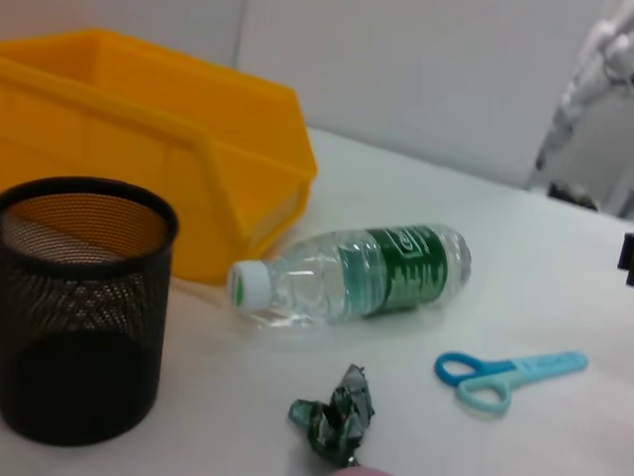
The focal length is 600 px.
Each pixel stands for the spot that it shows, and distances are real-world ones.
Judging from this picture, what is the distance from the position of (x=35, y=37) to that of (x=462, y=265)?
35.4 centimetres

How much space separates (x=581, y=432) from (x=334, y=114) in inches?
20.55

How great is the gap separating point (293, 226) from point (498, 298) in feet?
0.597

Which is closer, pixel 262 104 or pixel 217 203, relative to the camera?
pixel 217 203

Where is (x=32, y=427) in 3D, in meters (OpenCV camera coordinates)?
(-0.130, 0.087, 0.284)

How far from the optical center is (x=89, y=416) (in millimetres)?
285

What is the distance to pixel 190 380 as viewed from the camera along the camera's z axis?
0.343 m

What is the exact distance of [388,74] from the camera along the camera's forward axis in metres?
0.748

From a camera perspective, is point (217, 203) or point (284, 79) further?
point (284, 79)

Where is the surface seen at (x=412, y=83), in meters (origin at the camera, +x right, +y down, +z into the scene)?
(0.125, -0.193, 0.745)

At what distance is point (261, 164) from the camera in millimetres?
491

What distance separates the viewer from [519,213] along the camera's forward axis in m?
0.662

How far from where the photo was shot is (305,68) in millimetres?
773

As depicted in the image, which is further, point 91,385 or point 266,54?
point 266,54

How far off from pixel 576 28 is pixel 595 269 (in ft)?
0.918

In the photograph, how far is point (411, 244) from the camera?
416 mm

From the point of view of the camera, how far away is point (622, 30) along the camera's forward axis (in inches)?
72.13

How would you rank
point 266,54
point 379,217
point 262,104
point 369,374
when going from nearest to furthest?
point 369,374
point 262,104
point 379,217
point 266,54

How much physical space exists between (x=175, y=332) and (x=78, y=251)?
0.285 ft

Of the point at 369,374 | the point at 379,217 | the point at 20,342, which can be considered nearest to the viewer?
the point at 20,342

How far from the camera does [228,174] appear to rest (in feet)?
1.649

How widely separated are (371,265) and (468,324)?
0.103 metres

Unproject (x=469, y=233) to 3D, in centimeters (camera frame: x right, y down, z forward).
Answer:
(15.5, -0.7, 59.1)
